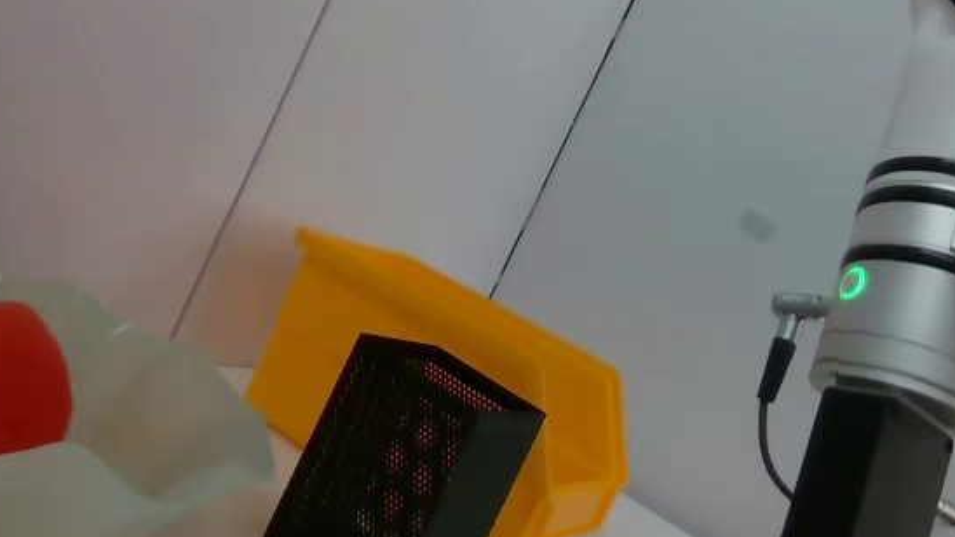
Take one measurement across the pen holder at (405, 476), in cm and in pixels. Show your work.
Real size ≈ 9.5 cm
Opposite edges: (309, 441), (491, 530)
Size in the image = √((491 - 309)² + (530 - 441)²) = 203 px
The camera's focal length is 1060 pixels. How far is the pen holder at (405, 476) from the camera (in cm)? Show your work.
Distance from the camera = focal length · real size / size in the image = 1060 · 9.5 / 203 = 49.6 cm
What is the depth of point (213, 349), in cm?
73.0
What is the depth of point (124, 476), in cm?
48.7
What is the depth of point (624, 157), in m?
0.995
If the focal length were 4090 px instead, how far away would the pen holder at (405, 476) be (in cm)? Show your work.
Distance from the camera = focal length · real size / size in the image = 4090 · 9.5 / 203 = 191.4 cm
